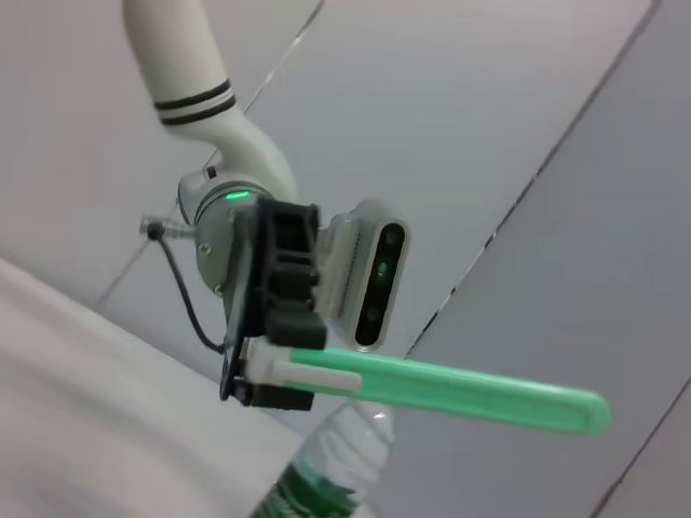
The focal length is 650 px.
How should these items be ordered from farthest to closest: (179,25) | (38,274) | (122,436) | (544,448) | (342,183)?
1. (342,183)
2. (38,274)
3. (544,448)
4. (122,436)
5. (179,25)

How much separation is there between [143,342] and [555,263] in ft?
1.79

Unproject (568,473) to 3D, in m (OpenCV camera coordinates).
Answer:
(0.220, 0.217, 0.675)

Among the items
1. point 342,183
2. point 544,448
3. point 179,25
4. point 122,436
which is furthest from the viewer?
point 342,183

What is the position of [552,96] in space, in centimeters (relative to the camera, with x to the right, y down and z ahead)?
(29.9, -24.7, 98.8)

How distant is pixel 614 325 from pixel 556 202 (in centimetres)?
24.9

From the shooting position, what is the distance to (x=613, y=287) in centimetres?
76.8

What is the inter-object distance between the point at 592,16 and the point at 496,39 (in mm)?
163

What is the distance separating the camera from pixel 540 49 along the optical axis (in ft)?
3.18

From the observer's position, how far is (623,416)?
0.67 metres

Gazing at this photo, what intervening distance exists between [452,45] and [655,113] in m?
0.29

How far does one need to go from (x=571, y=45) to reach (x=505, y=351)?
47.6 cm

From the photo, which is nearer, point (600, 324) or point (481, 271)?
point (600, 324)

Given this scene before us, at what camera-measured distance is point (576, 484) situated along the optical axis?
2.171ft

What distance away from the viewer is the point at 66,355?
621 millimetres

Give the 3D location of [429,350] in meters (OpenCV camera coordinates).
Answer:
(0.112, 0.132, 0.963)

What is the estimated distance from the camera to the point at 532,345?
0.81 m

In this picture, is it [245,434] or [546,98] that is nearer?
[245,434]

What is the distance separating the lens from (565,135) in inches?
39.10

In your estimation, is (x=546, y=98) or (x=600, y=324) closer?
(x=600, y=324)

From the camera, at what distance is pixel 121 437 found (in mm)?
535

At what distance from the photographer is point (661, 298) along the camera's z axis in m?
0.71

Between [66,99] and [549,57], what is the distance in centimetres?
66.7
